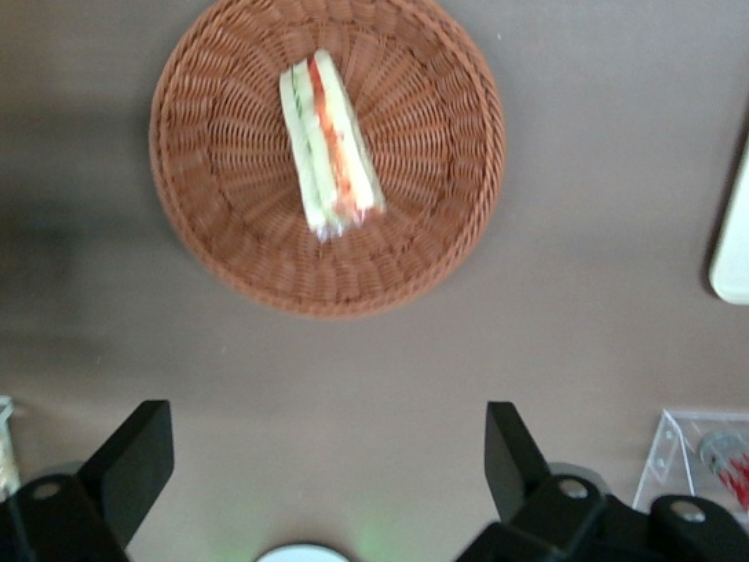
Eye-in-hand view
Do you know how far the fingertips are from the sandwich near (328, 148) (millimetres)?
roughly 267 mm
